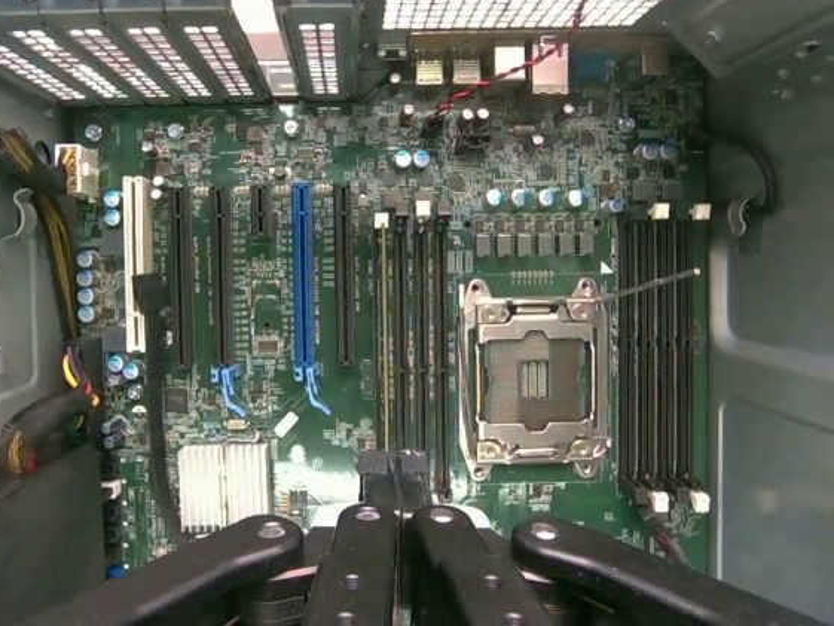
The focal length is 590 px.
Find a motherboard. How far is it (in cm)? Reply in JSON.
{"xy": [393, 272], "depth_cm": 29.7}
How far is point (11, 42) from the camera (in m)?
0.210
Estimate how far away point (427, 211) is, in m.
0.279
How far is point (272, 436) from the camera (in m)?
0.300
